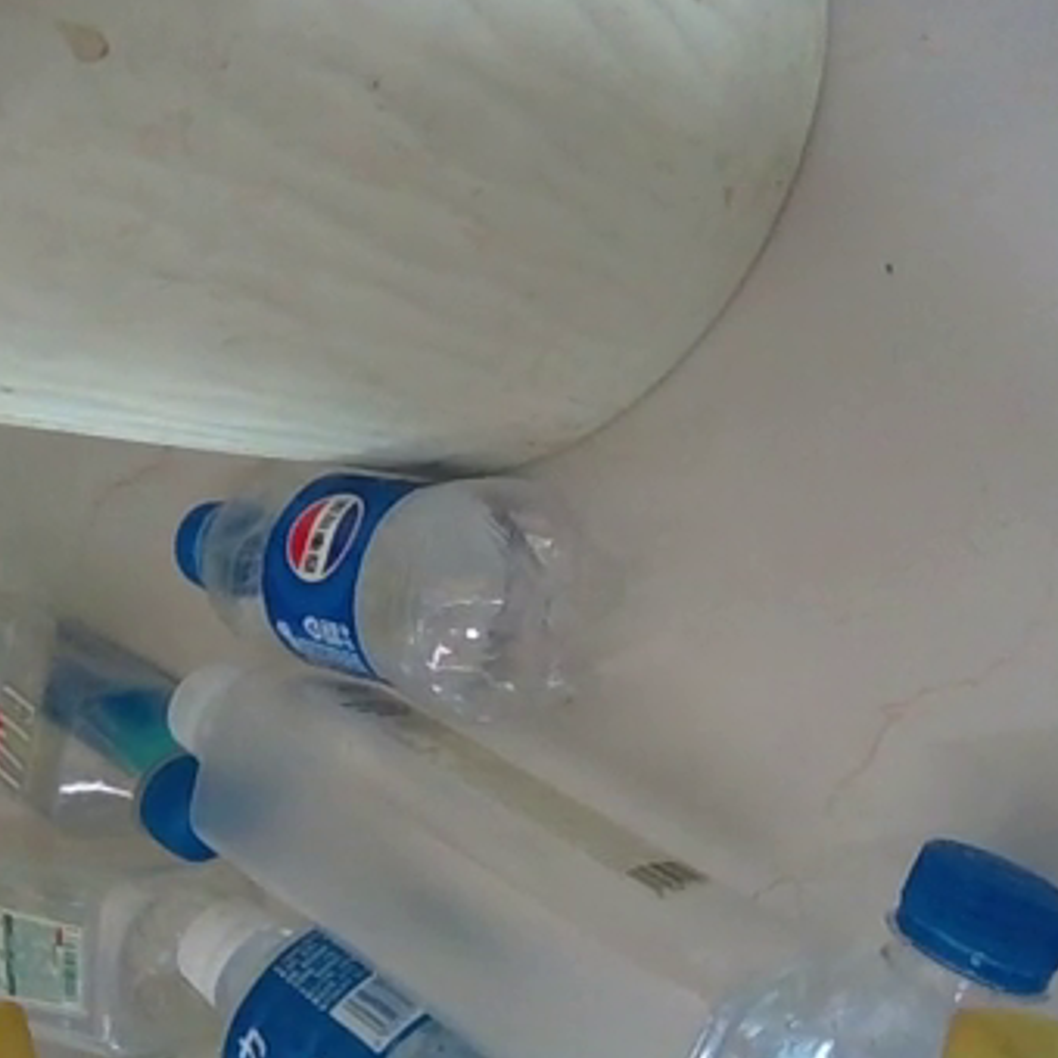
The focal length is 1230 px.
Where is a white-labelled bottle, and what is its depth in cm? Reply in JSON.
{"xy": [605, 969], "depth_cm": 27.1}
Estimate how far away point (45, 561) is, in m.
0.500
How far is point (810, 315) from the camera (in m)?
0.305
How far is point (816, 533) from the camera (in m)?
0.301
